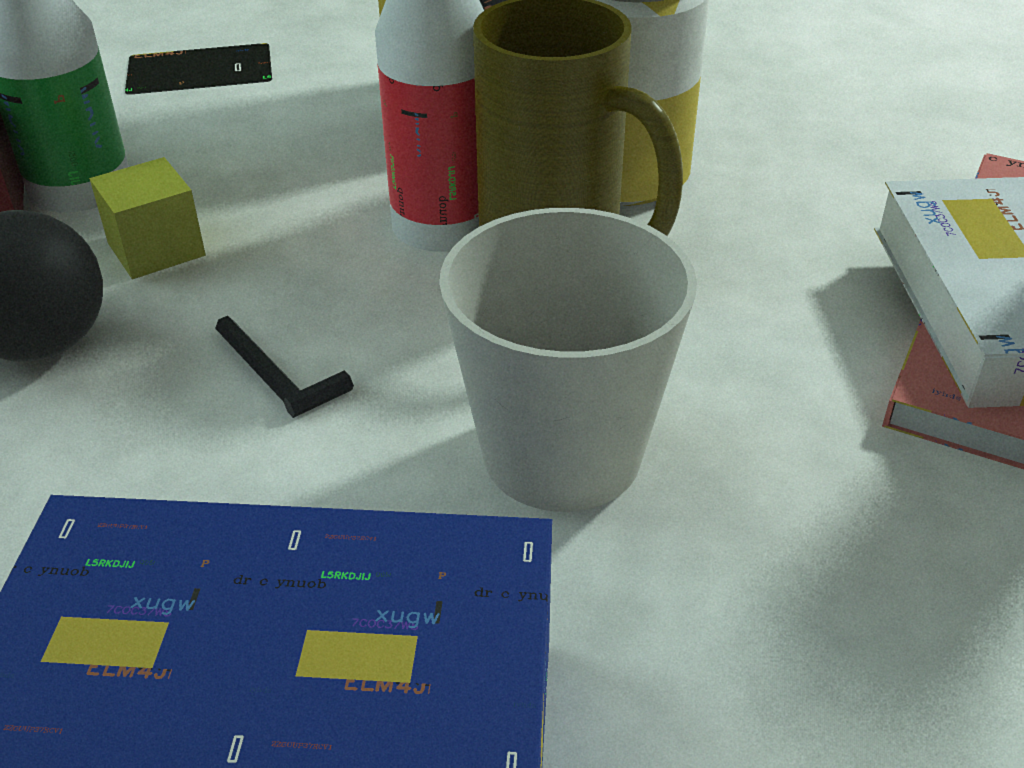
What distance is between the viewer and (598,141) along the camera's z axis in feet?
1.551

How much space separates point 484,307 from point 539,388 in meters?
0.064

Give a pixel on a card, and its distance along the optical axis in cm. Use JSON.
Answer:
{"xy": [198, 68], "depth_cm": 69.5}

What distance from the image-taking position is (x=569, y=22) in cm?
49.6

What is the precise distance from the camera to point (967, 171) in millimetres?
599

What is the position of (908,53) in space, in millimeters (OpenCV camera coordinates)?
(246, -205, 707)

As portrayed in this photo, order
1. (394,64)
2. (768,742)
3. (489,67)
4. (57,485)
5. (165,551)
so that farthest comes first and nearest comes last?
1. (394,64)
2. (489,67)
3. (57,485)
4. (768,742)
5. (165,551)

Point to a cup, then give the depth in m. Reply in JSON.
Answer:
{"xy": [566, 301], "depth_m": 0.435}

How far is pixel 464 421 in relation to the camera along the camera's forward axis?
1.490ft

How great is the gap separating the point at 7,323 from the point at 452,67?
8.22 inches

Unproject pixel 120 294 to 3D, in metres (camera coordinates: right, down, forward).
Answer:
(-0.179, -0.041, 0.520)

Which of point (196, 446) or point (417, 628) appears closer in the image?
point (417, 628)

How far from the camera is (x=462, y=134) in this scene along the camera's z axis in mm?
508

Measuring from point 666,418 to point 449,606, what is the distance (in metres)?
0.174

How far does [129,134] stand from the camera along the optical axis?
2.082 feet

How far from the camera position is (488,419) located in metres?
0.395

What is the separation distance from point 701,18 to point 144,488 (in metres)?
0.320

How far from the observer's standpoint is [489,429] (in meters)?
0.400

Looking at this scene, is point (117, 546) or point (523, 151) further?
point (523, 151)
